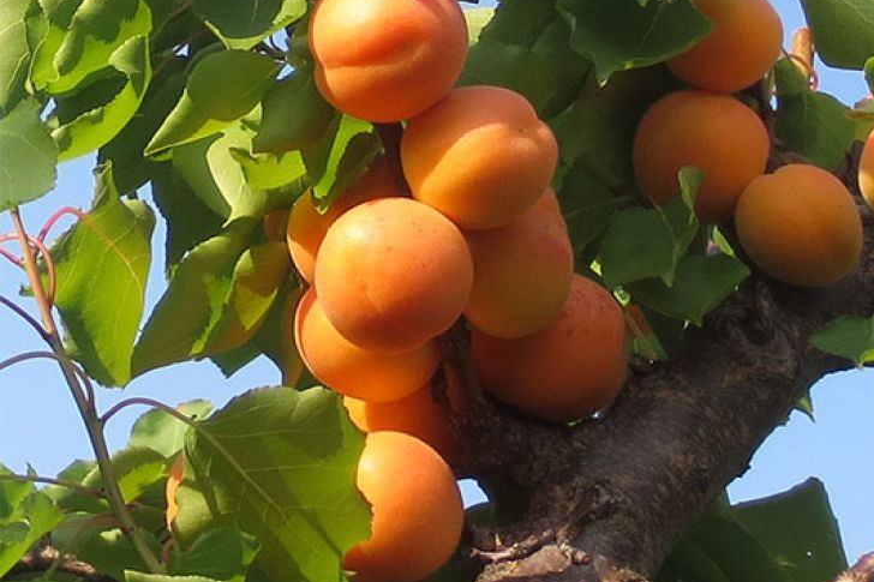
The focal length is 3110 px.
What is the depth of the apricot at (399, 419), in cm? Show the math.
Endpoints: (352, 421), (449, 421)
Physical size ≈ 3.0 cm
Size in pixels = 449 − 352 = 97 px
Distance from the camera = focal length × physical size ÷ size in pixels = 3110 × 3.0 ÷ 97 = 96.2 cm
